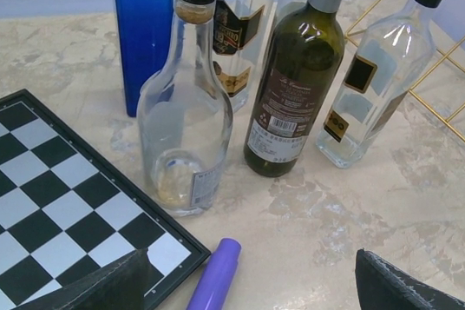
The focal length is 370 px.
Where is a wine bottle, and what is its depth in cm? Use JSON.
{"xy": [305, 42], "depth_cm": 34.3}
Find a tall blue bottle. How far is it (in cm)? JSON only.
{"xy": [145, 11], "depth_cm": 38.5}
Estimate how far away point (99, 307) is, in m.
0.10
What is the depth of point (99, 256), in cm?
36.4
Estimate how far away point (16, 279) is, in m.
0.34
